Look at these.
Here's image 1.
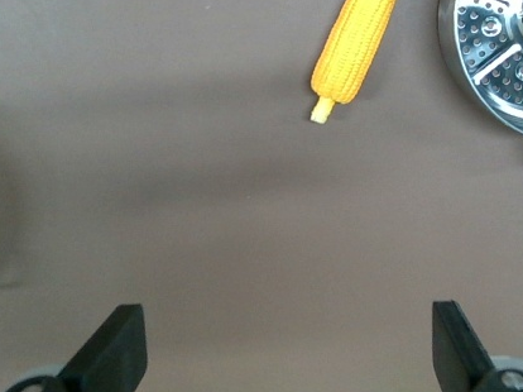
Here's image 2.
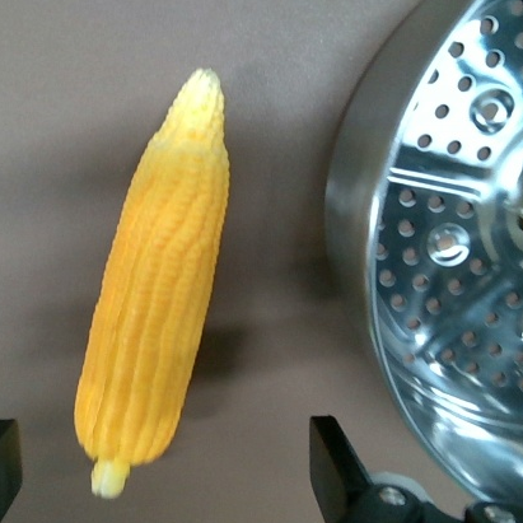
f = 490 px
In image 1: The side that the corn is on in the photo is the right.
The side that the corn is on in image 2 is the left.
